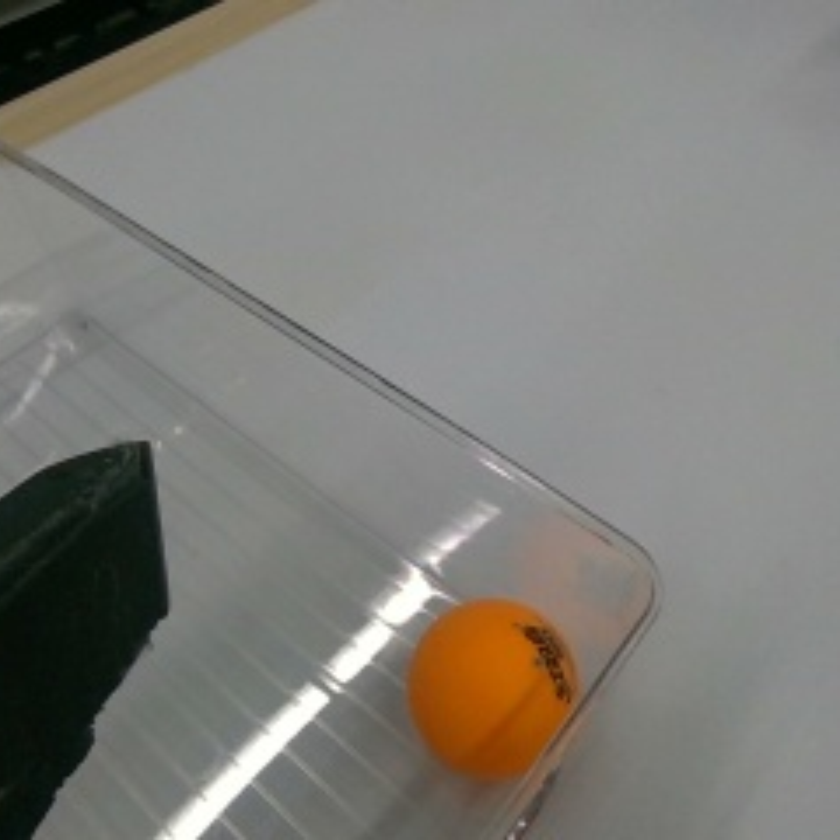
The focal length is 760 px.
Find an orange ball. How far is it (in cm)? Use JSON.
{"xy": [495, 677], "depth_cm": 17.2}
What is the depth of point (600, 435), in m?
0.263
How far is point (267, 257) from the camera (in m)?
0.334
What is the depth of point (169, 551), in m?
0.237
